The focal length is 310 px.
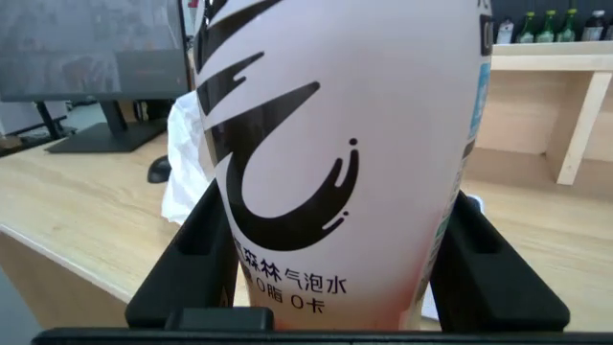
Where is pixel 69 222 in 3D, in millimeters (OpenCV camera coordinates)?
(-357, 77, 470)

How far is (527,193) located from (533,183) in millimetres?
36

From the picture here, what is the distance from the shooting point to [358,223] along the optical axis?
6.9 cm

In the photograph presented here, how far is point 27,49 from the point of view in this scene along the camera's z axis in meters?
0.736

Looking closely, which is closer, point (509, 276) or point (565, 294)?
point (509, 276)

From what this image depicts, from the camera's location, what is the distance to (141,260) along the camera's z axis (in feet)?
1.252

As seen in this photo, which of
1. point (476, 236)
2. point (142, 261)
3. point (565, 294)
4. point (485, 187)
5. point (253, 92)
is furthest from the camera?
point (485, 187)

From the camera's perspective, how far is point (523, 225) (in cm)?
38.9

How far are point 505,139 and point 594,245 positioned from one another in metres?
0.261

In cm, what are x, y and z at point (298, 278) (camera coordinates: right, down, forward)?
(-0.2, 2.7, 7.9)

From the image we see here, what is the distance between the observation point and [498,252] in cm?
8.1

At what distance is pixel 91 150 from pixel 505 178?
33.50 inches

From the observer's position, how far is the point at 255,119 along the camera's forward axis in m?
0.063

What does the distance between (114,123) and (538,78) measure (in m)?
0.913

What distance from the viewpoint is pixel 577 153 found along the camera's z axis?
445 mm

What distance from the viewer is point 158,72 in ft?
2.302

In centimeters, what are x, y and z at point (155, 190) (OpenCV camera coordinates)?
(-26.2, 3.2, 54.6)

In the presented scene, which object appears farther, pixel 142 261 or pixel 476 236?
pixel 142 261

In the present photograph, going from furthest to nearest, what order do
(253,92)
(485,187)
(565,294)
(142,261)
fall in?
(485,187)
(142,261)
(565,294)
(253,92)

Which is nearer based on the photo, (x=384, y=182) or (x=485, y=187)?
(x=384, y=182)

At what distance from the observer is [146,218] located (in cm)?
46.8

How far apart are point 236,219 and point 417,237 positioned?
45 millimetres

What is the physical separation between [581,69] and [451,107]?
476 millimetres
